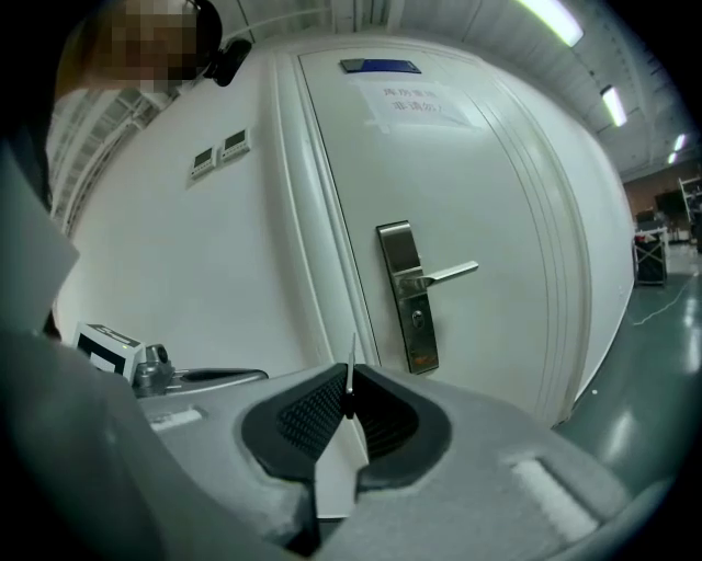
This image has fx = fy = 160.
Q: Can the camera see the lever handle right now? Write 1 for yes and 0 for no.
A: 1
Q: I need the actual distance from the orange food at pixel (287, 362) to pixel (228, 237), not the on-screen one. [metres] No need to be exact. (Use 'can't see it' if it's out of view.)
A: can't see it
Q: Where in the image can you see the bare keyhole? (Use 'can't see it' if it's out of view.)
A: (417, 319)
